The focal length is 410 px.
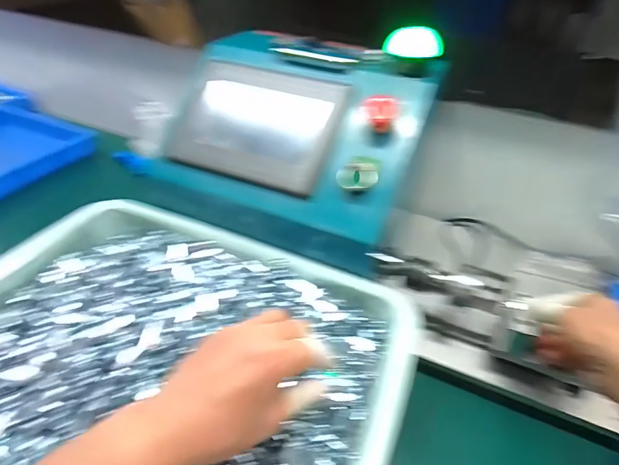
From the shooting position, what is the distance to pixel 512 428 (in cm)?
47.2

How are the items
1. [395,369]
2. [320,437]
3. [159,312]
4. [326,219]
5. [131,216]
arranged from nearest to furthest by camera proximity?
[320,437]
[395,369]
[159,312]
[326,219]
[131,216]

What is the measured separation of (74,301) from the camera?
1.379ft

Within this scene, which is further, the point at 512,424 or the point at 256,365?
the point at 512,424

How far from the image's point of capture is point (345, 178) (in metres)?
0.433

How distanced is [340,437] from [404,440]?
0.229 meters

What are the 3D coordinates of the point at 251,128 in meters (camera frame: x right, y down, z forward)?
(-0.069, -0.123, 0.485)

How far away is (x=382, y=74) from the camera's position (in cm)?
48.7

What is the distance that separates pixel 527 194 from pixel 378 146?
0.347 metres

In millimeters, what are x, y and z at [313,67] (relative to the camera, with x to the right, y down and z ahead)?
(5, -206, 511)

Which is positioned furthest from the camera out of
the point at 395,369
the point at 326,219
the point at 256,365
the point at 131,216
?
the point at 131,216

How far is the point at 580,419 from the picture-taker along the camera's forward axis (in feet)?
1.417

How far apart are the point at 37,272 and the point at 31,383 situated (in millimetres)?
167

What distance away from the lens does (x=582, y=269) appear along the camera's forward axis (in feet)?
1.923

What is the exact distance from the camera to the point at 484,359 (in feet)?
1.700

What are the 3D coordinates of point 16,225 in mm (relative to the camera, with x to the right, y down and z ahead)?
(-546, -12, 765)

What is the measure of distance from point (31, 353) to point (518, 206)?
69.5 cm

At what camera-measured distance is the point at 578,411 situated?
438mm

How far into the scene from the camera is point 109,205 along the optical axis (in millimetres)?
525

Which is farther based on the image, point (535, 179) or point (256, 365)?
point (535, 179)

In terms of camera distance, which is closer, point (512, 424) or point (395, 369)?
point (395, 369)

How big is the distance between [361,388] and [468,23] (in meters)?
1.207

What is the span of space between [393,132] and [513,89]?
917 millimetres
